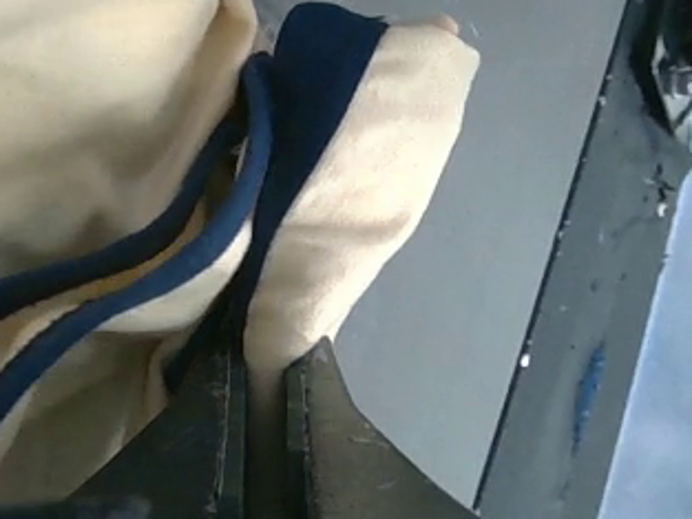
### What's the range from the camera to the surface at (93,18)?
4.0 in

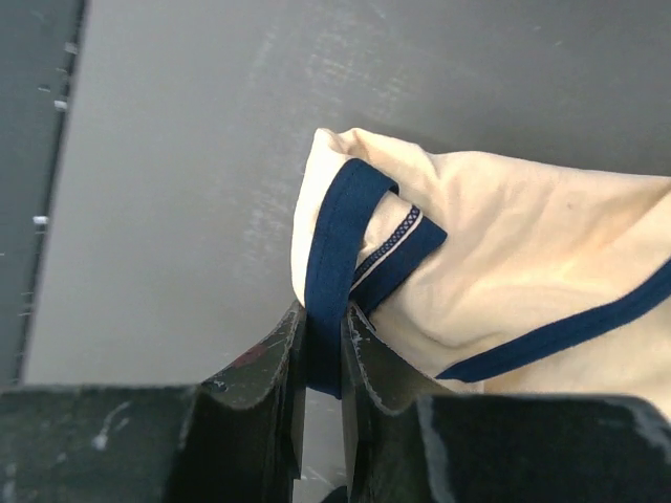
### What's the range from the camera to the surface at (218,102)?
6.1 in

